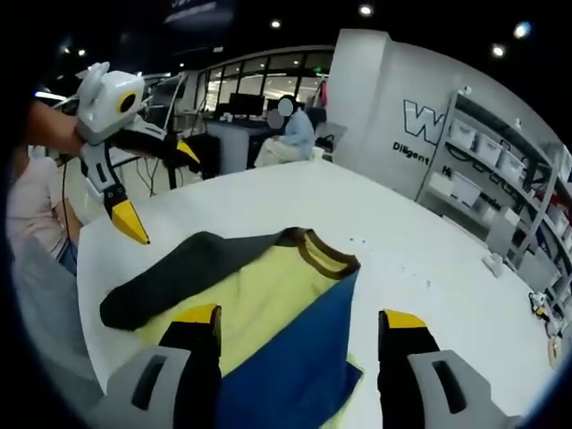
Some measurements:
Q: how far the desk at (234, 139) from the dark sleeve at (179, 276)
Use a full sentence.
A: distance from the desk at (234, 139) to the dark sleeve at (179, 276) is roughly 2.16 m
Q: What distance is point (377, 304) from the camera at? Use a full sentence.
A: In camera coordinates, point (377, 304) has a depth of 0.30 m.
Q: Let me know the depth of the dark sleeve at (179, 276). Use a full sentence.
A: The depth of the dark sleeve at (179, 276) is 0.26 m.
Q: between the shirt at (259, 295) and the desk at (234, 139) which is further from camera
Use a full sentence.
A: Of the shirt at (259, 295) and the desk at (234, 139), the more remote from the camera is the desk.
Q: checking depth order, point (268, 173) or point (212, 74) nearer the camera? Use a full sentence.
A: Comparing point (268, 173) and point (212, 74), the smaller distance from the camera belongs to point (268, 173).
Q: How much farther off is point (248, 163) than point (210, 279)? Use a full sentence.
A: The distance from the camera to point (248, 163) exceeds that to point (210, 279) by 1.82 m.
